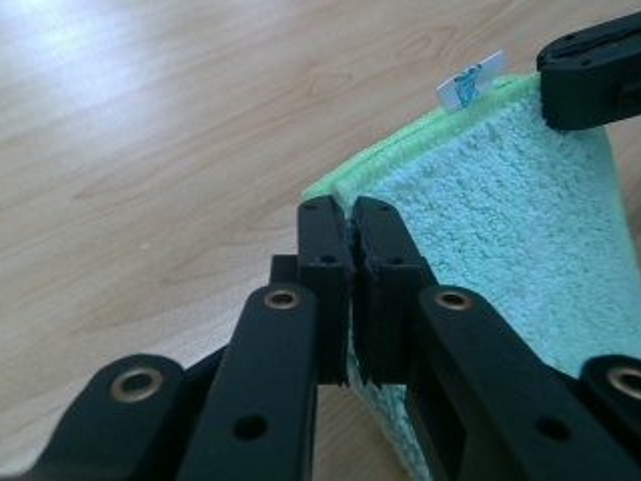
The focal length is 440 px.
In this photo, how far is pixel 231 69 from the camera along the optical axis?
0.231 metres

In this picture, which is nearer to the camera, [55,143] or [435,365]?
[435,365]

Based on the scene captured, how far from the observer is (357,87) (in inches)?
9.37

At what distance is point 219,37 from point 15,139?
4.73 inches

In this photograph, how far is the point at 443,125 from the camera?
118 mm

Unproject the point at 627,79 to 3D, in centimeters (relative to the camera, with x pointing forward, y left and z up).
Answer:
(12.8, -9.1, 4.8)

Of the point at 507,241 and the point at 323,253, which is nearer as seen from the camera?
the point at 323,253

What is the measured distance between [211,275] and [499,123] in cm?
11.2

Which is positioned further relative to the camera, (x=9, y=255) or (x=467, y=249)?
(x=9, y=255)

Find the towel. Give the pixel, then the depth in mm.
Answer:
[513, 229], 120 mm

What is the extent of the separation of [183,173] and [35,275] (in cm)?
7.0

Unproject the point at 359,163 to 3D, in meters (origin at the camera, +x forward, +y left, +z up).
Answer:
(0.110, -0.010, 0.020)

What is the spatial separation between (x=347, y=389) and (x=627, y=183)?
189mm

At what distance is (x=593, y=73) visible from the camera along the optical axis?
0.127m

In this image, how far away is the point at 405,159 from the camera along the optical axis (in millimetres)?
110

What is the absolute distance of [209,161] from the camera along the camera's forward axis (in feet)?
0.639

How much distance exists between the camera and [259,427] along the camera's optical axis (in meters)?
0.052

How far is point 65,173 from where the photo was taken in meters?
0.180
